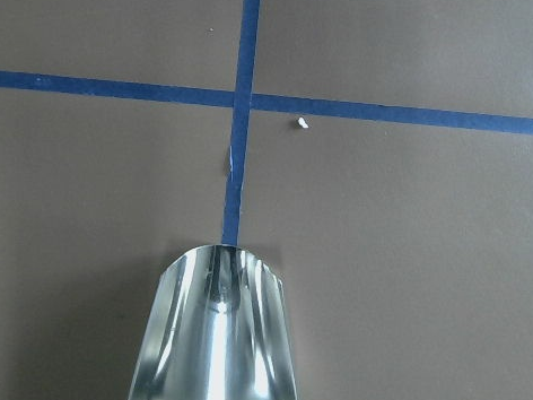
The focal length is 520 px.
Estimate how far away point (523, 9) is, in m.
0.326
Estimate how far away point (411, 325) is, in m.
0.327
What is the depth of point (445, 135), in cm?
32.5
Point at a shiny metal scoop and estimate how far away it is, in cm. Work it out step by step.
Pixel: (237, 323)
Opposite edges: (147, 326), (286, 326)
Size in the image = 286 − 147 = 139 px
Physical size ≈ 8.1 cm
Distance from the camera = focal length × physical size / size in the image = 520 × 8.1 / 139 = 30.3 cm
